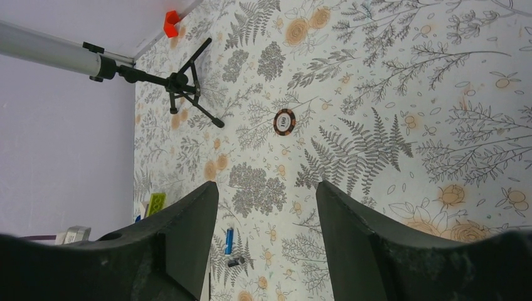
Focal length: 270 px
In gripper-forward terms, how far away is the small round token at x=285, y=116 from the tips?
~21.4 cm

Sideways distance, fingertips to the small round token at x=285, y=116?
Right: 2.5 cm

